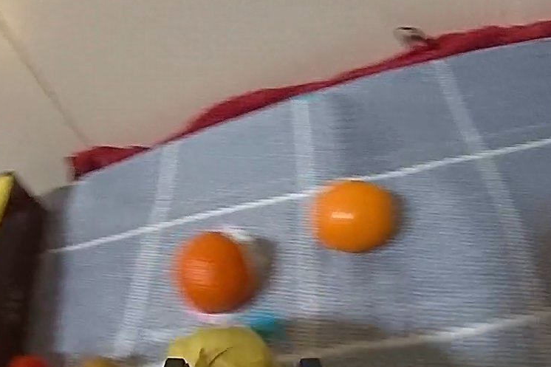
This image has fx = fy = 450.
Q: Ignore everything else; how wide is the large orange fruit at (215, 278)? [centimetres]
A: 3.6
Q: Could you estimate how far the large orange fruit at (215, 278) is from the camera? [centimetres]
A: 21.5
